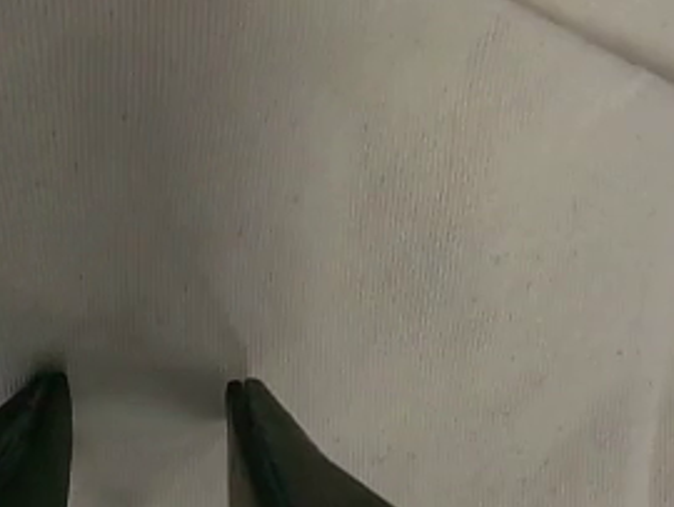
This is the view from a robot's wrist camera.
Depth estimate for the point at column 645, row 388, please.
185 mm.
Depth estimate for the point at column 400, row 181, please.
144 mm.
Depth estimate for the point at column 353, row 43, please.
130 mm.
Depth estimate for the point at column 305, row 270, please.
146 mm.
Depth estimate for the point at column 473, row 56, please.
139 mm.
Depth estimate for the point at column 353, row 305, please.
153 mm.
